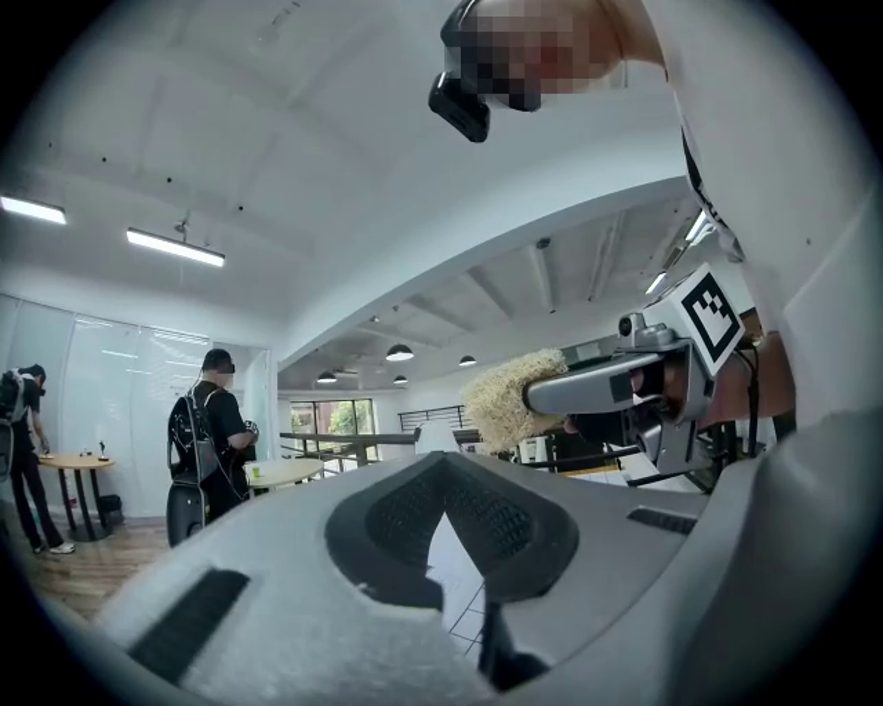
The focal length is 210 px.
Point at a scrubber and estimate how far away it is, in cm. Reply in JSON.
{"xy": [513, 401], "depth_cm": 16.5}
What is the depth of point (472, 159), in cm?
144.9
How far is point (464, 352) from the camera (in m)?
7.628
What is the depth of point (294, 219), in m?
2.196
